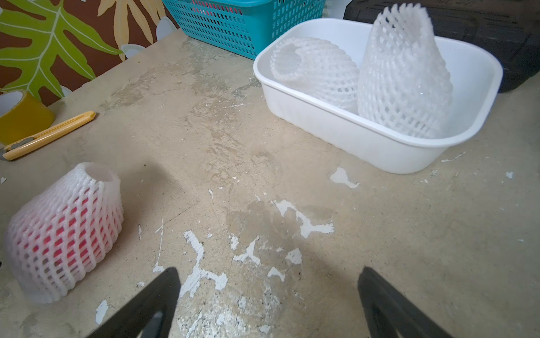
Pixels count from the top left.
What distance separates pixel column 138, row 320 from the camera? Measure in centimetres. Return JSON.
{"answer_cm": 7}
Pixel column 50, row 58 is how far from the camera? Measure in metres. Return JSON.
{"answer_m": 0.41}
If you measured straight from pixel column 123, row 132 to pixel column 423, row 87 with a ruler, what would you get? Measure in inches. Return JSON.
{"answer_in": 16}
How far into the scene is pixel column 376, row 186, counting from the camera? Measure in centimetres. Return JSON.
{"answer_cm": 21}
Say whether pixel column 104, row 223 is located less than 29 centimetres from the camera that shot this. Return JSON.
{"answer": true}
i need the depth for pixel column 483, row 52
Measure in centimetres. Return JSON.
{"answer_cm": 20}
